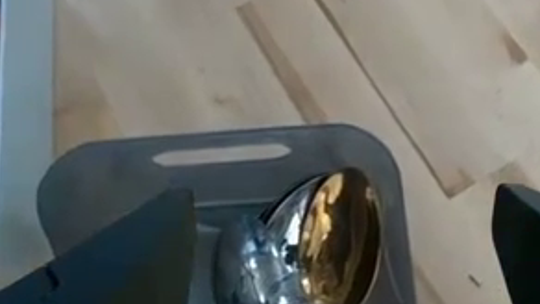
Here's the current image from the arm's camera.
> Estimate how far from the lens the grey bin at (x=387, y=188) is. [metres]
about 0.246 m
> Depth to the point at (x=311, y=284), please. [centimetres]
about 25.6 cm
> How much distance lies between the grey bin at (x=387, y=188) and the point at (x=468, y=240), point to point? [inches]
about 3.3 in
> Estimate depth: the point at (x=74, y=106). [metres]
about 0.331 m
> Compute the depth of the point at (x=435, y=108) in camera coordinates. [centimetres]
about 32.7 cm
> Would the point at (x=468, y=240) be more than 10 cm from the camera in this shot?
yes
